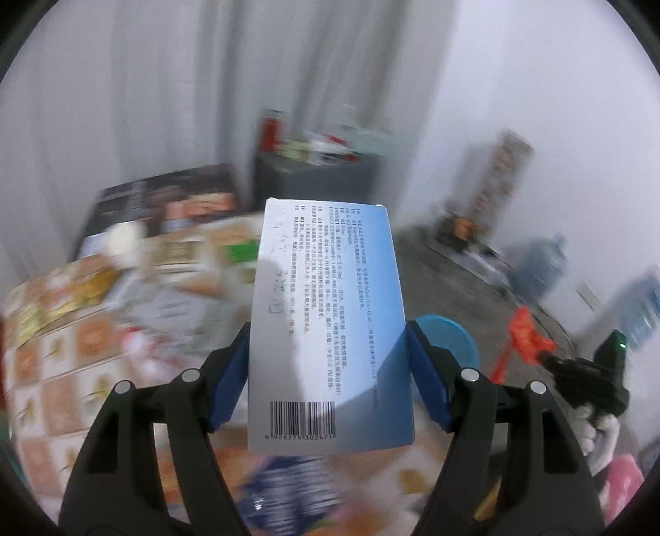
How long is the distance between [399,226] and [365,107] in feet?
2.465

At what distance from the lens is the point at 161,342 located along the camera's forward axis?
24.0 cm

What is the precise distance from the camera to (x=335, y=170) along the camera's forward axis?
105.1cm

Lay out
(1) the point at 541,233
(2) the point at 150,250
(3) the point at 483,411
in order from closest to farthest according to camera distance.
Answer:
(3) the point at 483,411
(2) the point at 150,250
(1) the point at 541,233

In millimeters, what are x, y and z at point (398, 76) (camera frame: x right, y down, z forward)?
(354, -990, 1045)

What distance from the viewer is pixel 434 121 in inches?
41.71

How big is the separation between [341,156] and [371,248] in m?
1.076

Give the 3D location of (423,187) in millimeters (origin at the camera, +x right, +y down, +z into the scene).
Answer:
(538, -440, 1380)

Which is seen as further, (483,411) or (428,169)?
(428,169)

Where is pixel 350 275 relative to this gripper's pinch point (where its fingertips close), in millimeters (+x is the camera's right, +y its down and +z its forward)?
(10, -28, 2)

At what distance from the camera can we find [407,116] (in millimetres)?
1107

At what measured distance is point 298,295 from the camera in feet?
0.397

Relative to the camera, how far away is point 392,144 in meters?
1.241

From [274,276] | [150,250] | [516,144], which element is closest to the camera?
[274,276]

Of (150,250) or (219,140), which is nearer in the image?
(150,250)

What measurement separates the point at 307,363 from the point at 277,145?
1.142 metres

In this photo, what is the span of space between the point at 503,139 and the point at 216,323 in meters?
1.521

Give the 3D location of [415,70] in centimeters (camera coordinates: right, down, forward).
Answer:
(42.0, -97.0, 95.9)

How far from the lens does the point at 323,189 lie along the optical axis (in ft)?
3.529

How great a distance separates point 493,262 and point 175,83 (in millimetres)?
1760

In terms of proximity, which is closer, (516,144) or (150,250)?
(150,250)

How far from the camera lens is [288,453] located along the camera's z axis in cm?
8.2

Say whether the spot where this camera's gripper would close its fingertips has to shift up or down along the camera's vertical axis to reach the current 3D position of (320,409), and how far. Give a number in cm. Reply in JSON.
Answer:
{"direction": "down", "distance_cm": 2.8}

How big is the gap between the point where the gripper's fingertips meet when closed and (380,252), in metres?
0.050

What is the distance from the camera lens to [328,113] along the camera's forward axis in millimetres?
1185

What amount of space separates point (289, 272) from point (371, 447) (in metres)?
0.092

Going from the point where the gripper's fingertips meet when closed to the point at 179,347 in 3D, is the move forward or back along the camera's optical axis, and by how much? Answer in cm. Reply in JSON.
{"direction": "forward", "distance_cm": 11.2}
